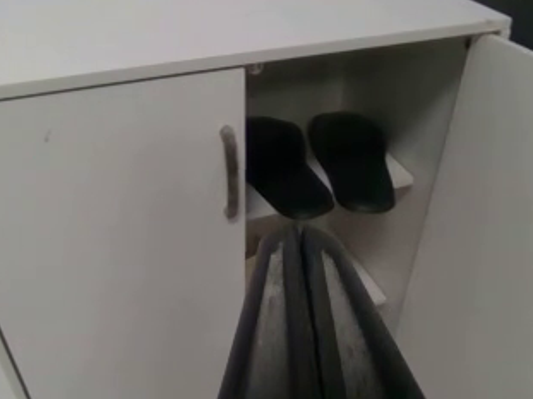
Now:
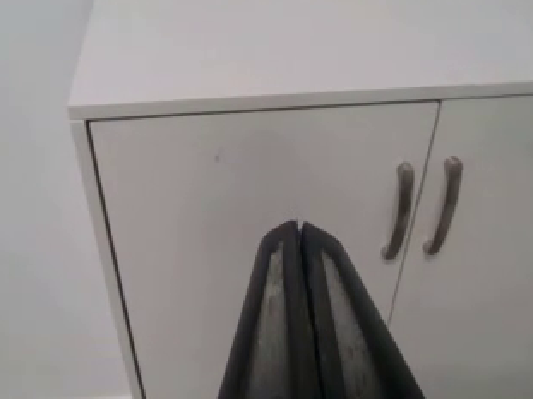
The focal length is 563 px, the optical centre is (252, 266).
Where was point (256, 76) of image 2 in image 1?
[72, 59]
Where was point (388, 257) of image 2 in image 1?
[230, 216]
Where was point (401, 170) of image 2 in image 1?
[224, 133]
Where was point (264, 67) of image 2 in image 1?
[81, 51]
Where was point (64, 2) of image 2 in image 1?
out of view
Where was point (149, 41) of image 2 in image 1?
out of view
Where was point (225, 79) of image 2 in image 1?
[42, 64]
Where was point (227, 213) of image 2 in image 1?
[67, 191]
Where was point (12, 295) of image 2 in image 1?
out of view
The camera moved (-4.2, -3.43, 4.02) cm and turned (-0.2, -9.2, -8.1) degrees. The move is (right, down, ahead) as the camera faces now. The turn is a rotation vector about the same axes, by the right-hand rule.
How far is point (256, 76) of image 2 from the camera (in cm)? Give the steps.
Same point in image 1: (72, 59)
Lens distortion: small
Corrected for the turn = (72, 59) rotated by (0.2, 9.2, 8.1) degrees = (197, 47)
Disparity in x = 197 - 256 = -59 px
Pixels from centre = 197 - 252 = -55 px
Depth = (focal length × move right - pixels from centre × move ahead) / disparity = (563 × (-4.2) - (-55) × 4.02) / (-59) = (-2364.6 - (-221.1)) / (-59) = -2143.5 / (-59) = 36.3 cm
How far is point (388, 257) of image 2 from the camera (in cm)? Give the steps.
Same point in image 1: (230, 216)
Lens distortion: small
Corrected for the turn = (230, 216) rotated by (0.2, 9.2, 8.1) degrees = (328, 217)
Disparity in x = 328 - 388 = -60 px
Pixels from centre = 328 - 252 = 76 px
Depth = (focal length × move right - pixels from centre × move ahead) / disparity = (563 × (-4.2) - 76 × 4.02) / (-60) = (-2364.6 - 305.52) / (-60) = -2670.12 / (-60) = 44.5 cm
